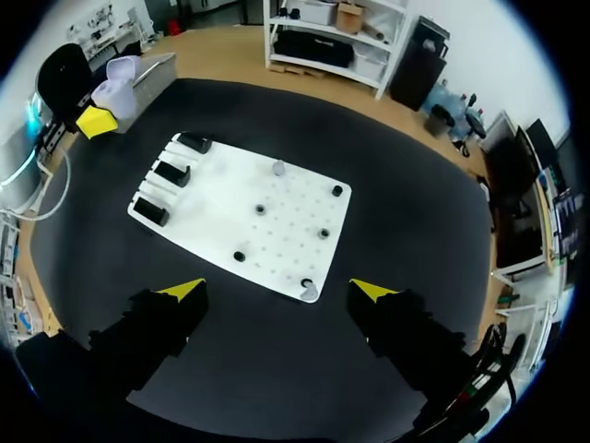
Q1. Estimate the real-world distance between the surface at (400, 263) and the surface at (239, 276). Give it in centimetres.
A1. Just about 21.1 centimetres.

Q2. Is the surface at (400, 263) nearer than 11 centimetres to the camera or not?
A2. No.

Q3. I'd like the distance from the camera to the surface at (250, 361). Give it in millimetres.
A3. About 180 millimetres from the camera.

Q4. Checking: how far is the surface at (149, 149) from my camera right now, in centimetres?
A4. The depth is 28.0 centimetres.

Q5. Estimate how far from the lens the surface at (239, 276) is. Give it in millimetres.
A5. The surface at (239, 276) sits about 215 millimetres away.

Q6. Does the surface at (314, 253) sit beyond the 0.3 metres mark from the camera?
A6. No.

